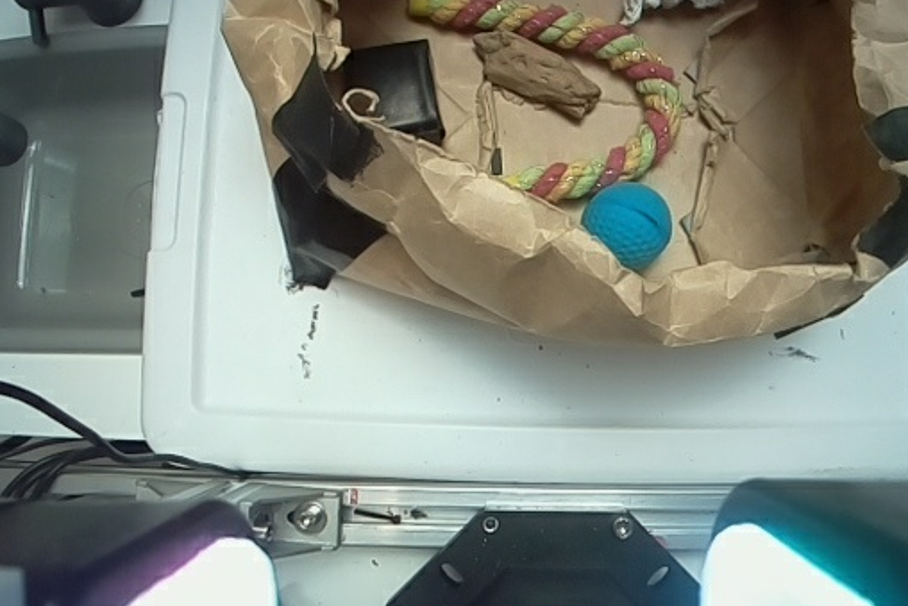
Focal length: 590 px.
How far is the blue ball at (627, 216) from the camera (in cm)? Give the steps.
Real span ≈ 4.0 cm
Opposite edges: (600, 191), (664, 251)
Span in pixels = √((664 − 600)² + (251 − 191)²) = 88 px
Distance = focal length × real span ÷ span in pixels = 590 × 4.0 ÷ 88 = 26.8 cm
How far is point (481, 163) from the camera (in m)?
0.285
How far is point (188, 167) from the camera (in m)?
0.294
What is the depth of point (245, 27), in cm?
19.9
